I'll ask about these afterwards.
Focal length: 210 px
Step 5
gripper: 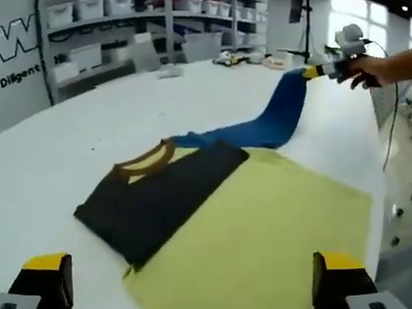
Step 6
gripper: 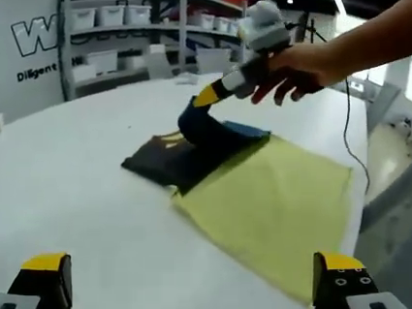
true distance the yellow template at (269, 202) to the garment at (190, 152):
20 cm
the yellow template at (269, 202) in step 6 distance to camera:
31 cm
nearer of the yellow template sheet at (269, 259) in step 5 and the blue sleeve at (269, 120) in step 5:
The yellow template sheet
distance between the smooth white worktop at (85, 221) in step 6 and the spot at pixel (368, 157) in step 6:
71 cm
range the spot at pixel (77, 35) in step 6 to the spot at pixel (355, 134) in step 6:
269 cm
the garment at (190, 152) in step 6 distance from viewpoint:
43 cm
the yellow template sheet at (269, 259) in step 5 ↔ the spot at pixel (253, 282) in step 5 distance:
4 cm
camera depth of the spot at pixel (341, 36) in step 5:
33 cm
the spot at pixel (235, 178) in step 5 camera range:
35 cm
